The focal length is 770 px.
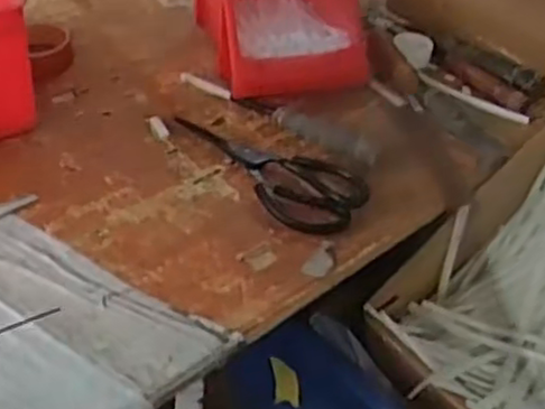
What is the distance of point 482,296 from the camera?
2.725 feet

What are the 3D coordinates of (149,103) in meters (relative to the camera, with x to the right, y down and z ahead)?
(-0.138, -0.114, 0.866)

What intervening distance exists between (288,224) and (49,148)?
0.266m

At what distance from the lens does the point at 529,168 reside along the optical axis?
0.821m

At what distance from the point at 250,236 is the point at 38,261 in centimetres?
18.8

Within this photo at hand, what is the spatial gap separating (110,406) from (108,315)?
0.279ft

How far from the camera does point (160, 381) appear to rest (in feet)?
1.903

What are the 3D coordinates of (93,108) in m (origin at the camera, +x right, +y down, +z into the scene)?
(-0.200, -0.108, 0.858)

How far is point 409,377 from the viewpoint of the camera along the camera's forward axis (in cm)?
70.1

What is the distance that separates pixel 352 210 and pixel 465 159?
0.457 feet

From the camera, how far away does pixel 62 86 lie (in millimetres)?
891

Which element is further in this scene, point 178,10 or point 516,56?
point 178,10

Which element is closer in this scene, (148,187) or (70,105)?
(148,187)

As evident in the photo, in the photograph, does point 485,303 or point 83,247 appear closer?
point 83,247

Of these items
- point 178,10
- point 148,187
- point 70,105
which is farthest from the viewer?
point 178,10

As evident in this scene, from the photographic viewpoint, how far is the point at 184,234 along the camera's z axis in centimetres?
70.3

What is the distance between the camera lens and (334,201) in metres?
0.732

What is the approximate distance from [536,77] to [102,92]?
504mm

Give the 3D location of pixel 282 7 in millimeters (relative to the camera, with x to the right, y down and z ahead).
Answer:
(12, -253, 986)

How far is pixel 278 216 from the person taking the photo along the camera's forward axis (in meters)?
0.722

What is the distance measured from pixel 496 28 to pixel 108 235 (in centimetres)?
54.4

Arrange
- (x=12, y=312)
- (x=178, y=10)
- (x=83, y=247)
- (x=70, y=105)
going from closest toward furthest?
(x=12, y=312) < (x=83, y=247) < (x=70, y=105) < (x=178, y=10)

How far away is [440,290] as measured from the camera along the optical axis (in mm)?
817
